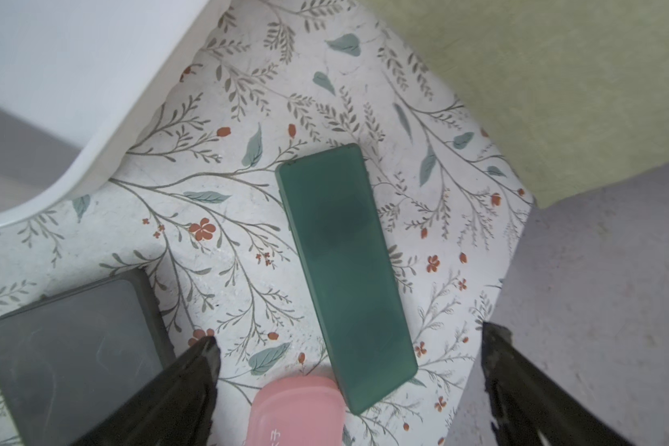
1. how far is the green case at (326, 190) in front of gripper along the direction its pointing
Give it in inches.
Approximately 5.0in.
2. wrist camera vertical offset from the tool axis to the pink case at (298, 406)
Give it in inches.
Looks like 5.5in down.
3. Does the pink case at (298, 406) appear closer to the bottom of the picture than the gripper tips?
Yes.
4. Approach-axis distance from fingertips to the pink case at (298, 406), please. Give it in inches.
Roughly 2.3in ahead of the tips.
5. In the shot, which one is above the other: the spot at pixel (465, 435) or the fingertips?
The fingertips appear above the spot at pixel (465, 435) in the shot.
